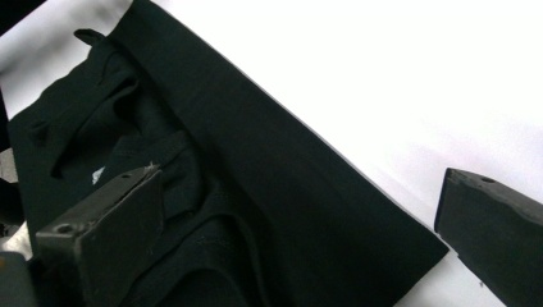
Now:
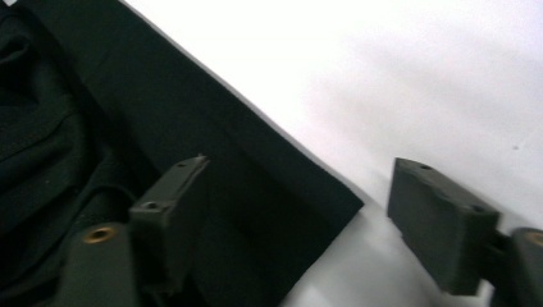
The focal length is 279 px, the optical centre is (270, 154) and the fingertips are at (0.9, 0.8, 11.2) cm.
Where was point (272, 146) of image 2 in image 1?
[362, 191]
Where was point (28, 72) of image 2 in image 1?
[135, 104]
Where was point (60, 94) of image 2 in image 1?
[175, 129]
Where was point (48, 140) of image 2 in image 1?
[166, 167]
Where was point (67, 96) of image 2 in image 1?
[182, 132]
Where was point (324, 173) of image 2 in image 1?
[411, 219]
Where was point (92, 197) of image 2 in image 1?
[208, 221]
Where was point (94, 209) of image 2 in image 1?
[212, 232]
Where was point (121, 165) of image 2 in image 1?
[229, 195]
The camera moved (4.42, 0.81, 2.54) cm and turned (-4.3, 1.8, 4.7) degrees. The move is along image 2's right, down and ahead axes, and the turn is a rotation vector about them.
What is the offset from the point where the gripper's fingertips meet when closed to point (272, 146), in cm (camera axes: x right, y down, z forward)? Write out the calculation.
Same point in image 1: (362, 191)
Lens distortion: small
With the camera's turn undone = (362, 191) rotated by (4.3, -1.8, -4.7) degrees = (354, 162)
Shift in x = 354 - 272 = 82 px
Pixels from centre = 354 - 270 = 84 px
Depth = (focal length · move right - pixels from centre · move ahead) / shift = (279 · 4.42 - 84 · 2.54) / 82 = (1233.18 - 213.36) / 82 = 1019.82 / 82 = 12.4 cm
Right of the camera = (x - centre x) · depth / focal length = (272 - 270) · 12.4 / 279 = 0.1 cm
Down from the camera = (y - centre y) · depth / focal length = (146 - 154) · 12.4 / 279 = -0.4 cm
Offset = (right, down, depth) - fingertips = (0.1, -0.4, 12.4) - (0.9, 0.8, 11.2) = (-0.8, -1.2, 1.2) cm
Would the fingertips close on that exact spot? maybe
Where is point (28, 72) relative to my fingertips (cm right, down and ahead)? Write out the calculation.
Same point in image 1: (135, 104)
Lens distortion: small
With the camera's turn undone = (135, 104) rotated by (4.3, -1.8, -4.7) degrees = (117, 93)
Shift in x = 117 - 28 = 89 px
Pixels from centre = 117 - 270 = -153 px
Depth = (focal length · move right - pixels from centre · move ahead) / shift = (279 · 4.42 - (-153) · 2.54) / 89 = (1233.18 - (-388.62)) / 89 = 1621.8 / 89 = 18.2 cm
Right of the camera = (x - centre x) · depth / focal length = (28 - 270) · 18.2 / 279 = -15.8 cm
Down from the camera = (y - centre y) · depth / focal length = (72 - 154) · 18.2 / 279 = -5.3 cm
Offset = (right, down, depth) - fingertips = (-15.8, -5.3, 18.2) - (0.9, 0.8, 11.2) = (-16.7, -6.1, 7.0) cm
Would the fingertips close on that exact spot? no
